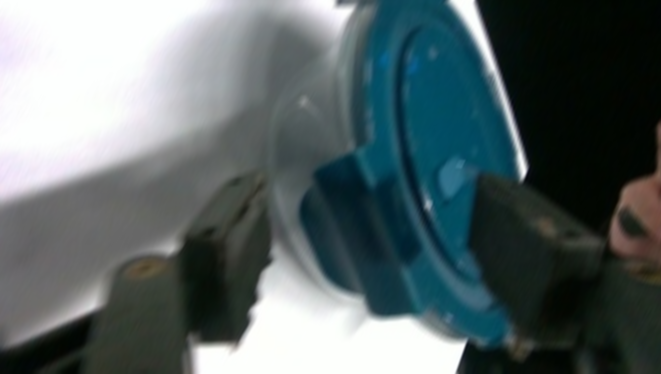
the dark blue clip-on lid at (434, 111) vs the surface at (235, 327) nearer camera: the surface at (235, 327)
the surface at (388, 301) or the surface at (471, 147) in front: the surface at (388, 301)
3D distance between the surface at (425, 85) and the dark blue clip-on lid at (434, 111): 1 cm
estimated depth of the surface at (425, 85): 13 cm
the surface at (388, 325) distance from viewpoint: 20 cm
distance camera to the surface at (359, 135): 11 cm
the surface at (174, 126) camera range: 13 cm
